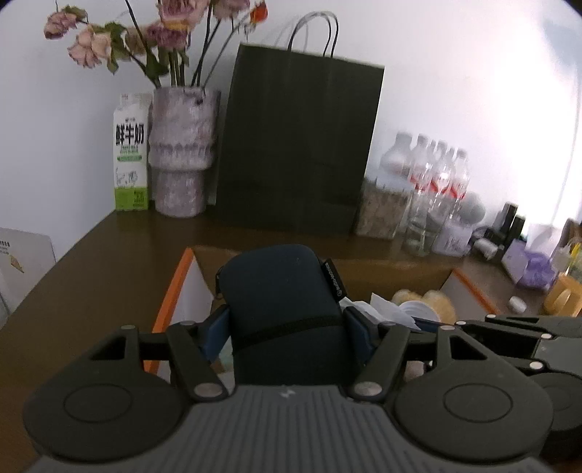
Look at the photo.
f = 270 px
Q: How far does the dark blue pouch seen at (x=284, y=291) lie from the point of view of this shot?
A: Approx. 14.0 cm.
Q: whats closer to the camera the orange-edged cardboard box seen at (x=170, y=291) or the black paper bag seen at (x=301, y=145)
A: The orange-edged cardboard box.
Q: So how far away from us is the spot at pixel (x=478, y=123) in this picture?
A: Approx. 52.9 cm.
Q: Which is closer to where the photo was taken from, the desk seen at (x=91, y=276) or the spot at pixel (x=290, y=177)?
A: The desk seen at (x=91, y=276).
Q: Determine whether the spot at pixel (x=298, y=156) is positioned at a distance of less than 30 cm from the camera. Reply YES or NO.
A: NO.
Q: Please report the distance between the lens and the spot at pixel (x=255, y=410).
A: Approx. 5.1 cm.
Q: Quick check: how far is the black paper bag seen at (x=301, y=145) from the dark blue pouch seen at (x=284, y=291)?
A: Approx. 35.8 cm.
Q: What's the depth to the spot at pixel (x=194, y=123)?
A: Approx. 41.0 cm.
